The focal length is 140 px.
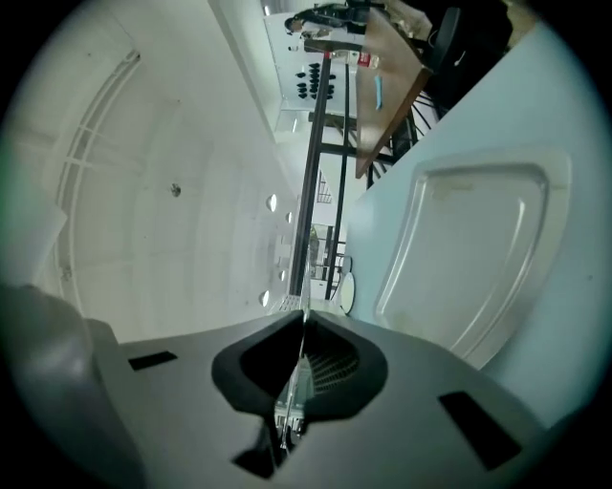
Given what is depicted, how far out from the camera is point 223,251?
11.592ft

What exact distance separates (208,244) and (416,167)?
3.795m

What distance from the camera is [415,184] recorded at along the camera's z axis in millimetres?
195

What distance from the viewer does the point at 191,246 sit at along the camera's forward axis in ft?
8.393

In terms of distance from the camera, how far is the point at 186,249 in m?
2.436

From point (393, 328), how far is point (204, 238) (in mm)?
3660

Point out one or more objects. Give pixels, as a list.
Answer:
- tray (478, 257)

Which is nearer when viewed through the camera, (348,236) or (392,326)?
(392,326)

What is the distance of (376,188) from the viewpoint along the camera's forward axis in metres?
0.389

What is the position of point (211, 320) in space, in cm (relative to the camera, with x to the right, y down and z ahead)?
(-248.2, 202.6, 306.7)

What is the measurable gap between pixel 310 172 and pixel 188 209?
2.846 m

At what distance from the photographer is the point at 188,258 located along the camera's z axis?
2.499 m

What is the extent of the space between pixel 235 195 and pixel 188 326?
3.463 m

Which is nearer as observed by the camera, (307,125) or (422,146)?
(422,146)

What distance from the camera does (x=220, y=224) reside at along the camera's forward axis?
3314mm

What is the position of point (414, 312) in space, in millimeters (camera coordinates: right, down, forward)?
(161, 106, 175)

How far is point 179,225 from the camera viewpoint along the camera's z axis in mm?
2194

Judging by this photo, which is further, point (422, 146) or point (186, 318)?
point (186, 318)
